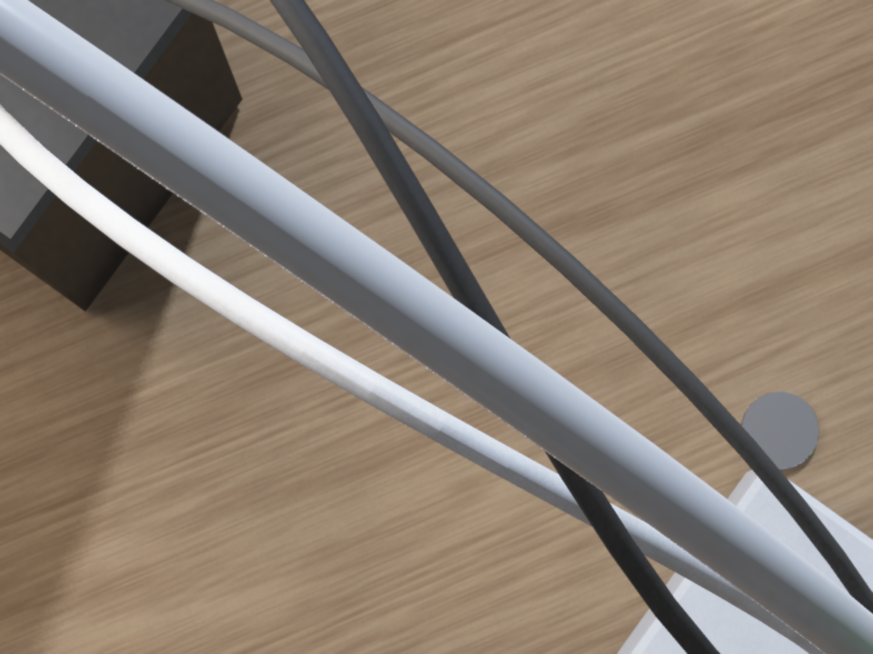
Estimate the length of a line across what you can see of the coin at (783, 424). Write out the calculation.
True span ≈ 2.0 cm
Edges: (759, 397), (809, 454)
Apparent span = √((809 − 759)² + (454 − 397)²) = 76 px
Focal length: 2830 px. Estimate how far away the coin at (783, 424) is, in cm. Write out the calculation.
Distance from the camera = focal length × true span / apparent span = 2830 × 2.0 / 76 = 74.5 cm
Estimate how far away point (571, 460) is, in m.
0.436
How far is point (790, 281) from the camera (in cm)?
73.8
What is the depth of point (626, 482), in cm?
44.0
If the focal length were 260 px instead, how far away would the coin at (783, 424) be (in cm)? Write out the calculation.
Distance from the camera = focal length × true span / apparent span = 260 × 2.0 / 76 = 6.8 cm
